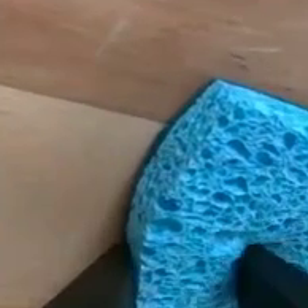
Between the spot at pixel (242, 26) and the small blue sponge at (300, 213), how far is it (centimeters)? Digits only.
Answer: 3.7
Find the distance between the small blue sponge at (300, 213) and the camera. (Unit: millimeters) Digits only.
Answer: 97
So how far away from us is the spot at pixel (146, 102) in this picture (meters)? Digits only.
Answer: 0.099
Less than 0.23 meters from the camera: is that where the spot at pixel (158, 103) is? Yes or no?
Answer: yes
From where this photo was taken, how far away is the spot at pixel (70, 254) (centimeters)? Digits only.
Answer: 11.0
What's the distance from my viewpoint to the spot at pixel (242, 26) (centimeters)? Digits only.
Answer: 9.8
